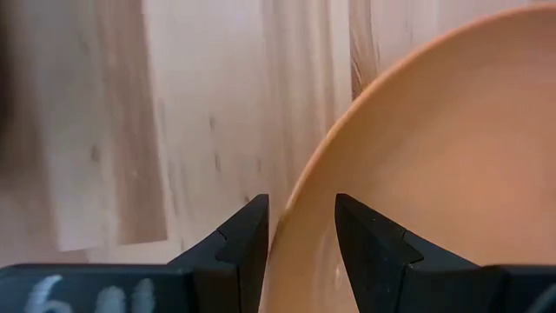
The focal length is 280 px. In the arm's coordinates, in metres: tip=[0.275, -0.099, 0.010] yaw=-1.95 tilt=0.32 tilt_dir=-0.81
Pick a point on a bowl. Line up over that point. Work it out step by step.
Bowl: pixel (437, 150)
Where the gripper would land: (298, 200)
Offset right in the image ≈ 0.071 m
Offset up in the image ≈ 0.021 m
Image right, in the arm's axes = (cos(yaw), sin(yaw)) = (cos(-1.95), sin(-1.95)) = (-0.370, -0.929)
Image up, in the arm's axes = (-sin(yaw), cos(yaw)) = (0.929, -0.370)
Move = offset right × image right + offset up × image up = 0.071 × (-0.370, -0.929) + 0.021 × (0.929, -0.370) = (-0.007, -0.074) m
Goal = tip + move = (0.275, -0.099) + (-0.007, -0.074) = (0.268, -0.173) m
Distance to move = √((-0.007)² + (-0.074)²) = 0.074 m
Lined up before moving (within 0.02 m)? 0.074 ≥ 0.02, so no
